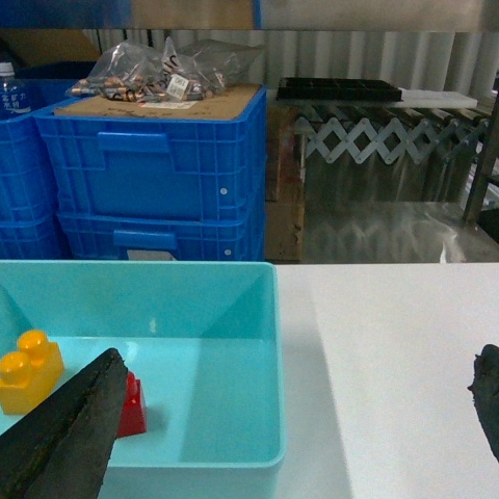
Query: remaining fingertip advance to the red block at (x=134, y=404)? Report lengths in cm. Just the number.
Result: 16.5
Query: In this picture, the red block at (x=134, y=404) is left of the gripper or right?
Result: left
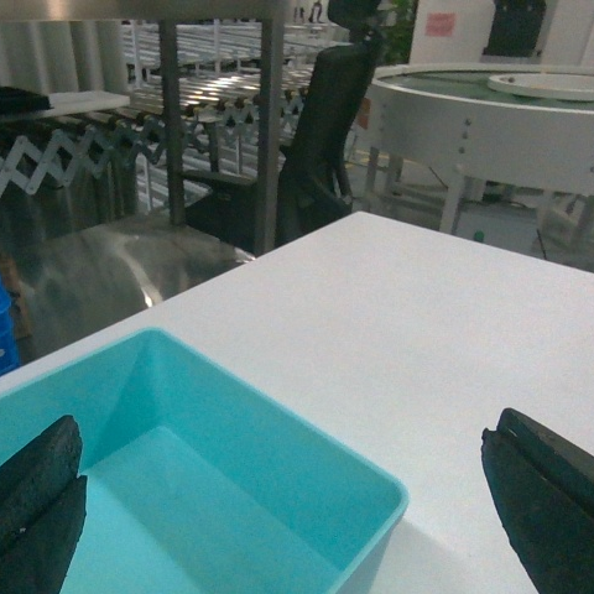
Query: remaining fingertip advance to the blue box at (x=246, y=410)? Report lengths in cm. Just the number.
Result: 18.5
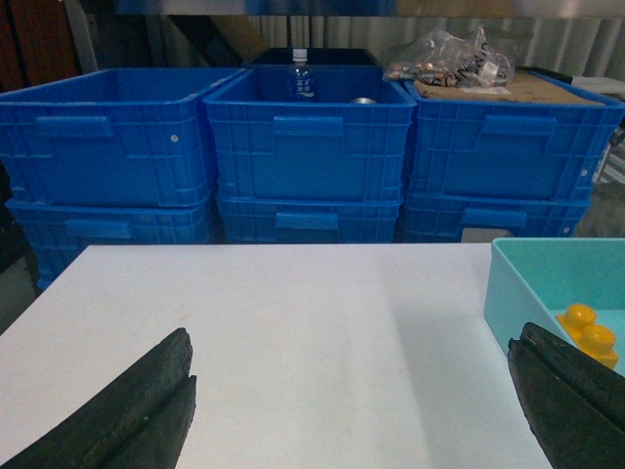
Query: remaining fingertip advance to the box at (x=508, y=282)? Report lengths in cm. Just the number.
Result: 24.8
